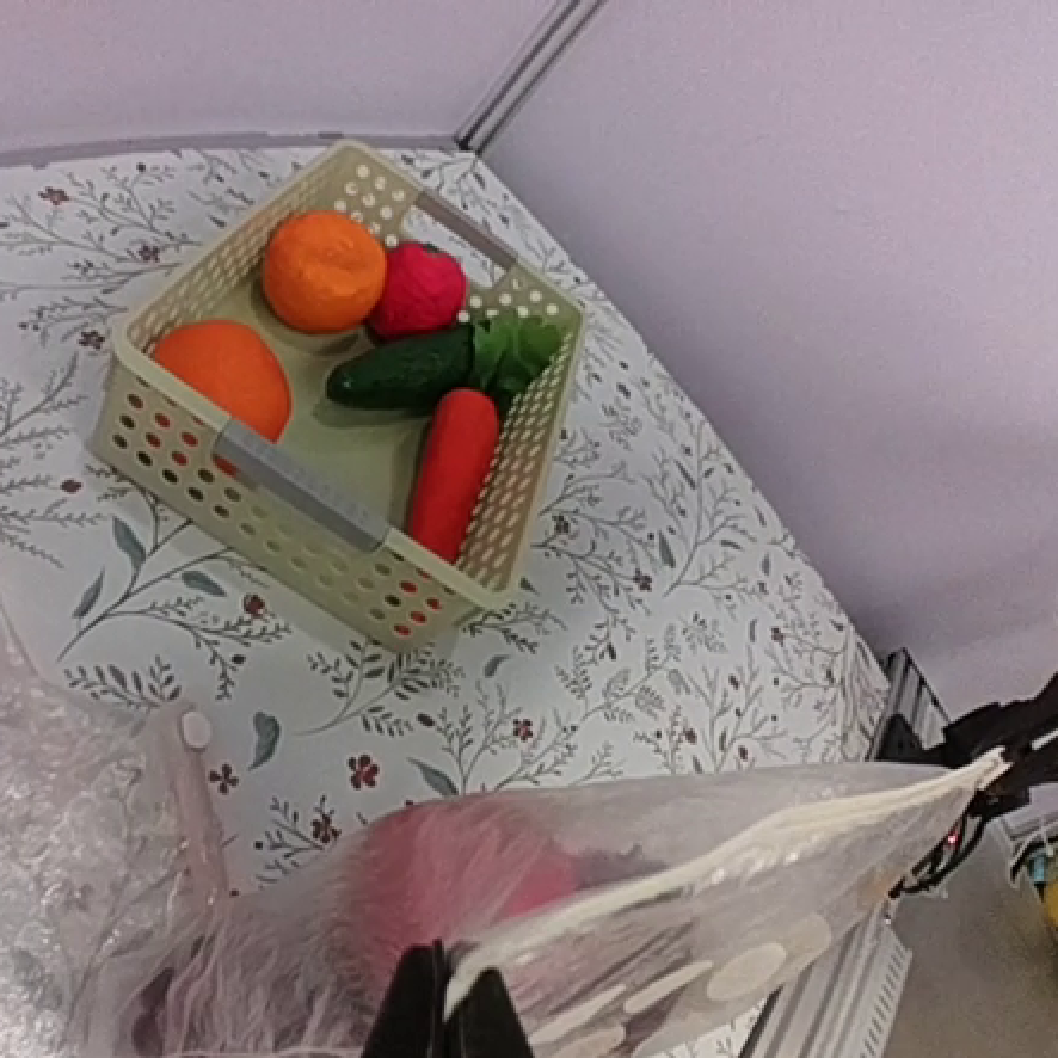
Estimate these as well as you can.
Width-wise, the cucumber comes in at 0.045 metres.
